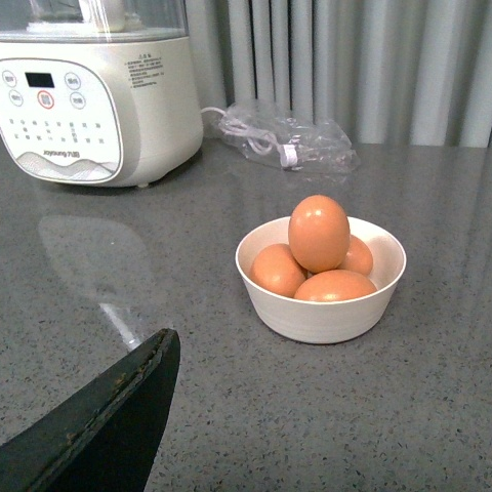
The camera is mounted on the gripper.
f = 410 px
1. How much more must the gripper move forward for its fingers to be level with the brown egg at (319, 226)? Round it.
16 centimetres
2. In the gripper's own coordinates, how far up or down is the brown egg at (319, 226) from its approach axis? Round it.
down 5 centimetres
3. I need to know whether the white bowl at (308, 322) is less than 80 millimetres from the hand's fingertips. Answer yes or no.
no
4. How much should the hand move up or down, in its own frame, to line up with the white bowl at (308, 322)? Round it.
down 9 centimetres
